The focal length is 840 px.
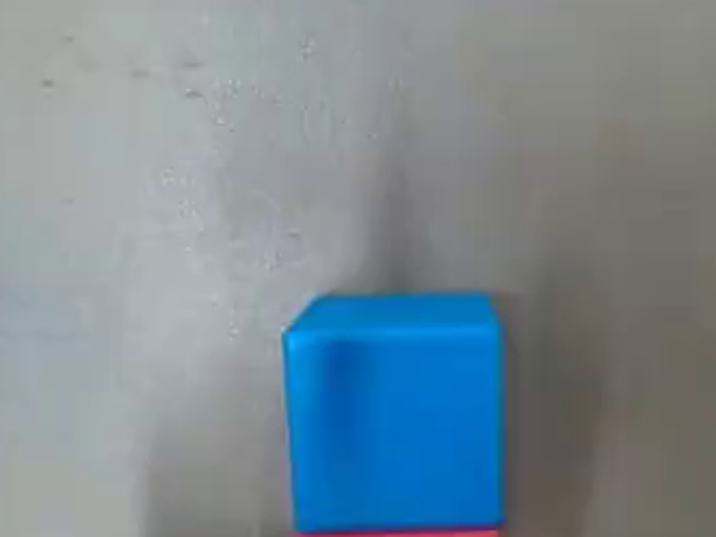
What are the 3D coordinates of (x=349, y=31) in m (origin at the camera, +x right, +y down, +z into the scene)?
(-0.001, -0.046, 0.169)

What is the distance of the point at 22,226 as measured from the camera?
0.176m

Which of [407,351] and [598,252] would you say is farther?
[598,252]

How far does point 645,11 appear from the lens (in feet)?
0.537

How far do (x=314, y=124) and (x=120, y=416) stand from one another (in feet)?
0.235

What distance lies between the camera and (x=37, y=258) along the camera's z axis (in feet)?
0.579

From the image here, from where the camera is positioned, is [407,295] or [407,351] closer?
[407,351]

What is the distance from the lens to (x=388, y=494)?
0.130m

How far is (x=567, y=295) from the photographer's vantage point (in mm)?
168

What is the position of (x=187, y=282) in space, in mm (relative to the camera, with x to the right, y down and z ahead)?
(-34, 3, 174)

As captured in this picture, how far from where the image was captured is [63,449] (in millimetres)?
178

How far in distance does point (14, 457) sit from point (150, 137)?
7.2 cm

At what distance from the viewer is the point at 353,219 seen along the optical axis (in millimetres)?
171

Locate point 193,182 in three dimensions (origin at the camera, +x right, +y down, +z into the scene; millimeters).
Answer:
(-32, -17, 173)

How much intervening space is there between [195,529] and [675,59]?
13.8cm

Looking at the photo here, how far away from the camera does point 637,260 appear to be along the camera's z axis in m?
0.166

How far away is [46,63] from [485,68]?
86 millimetres

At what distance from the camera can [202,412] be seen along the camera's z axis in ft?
0.575

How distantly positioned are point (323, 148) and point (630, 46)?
2.53 inches
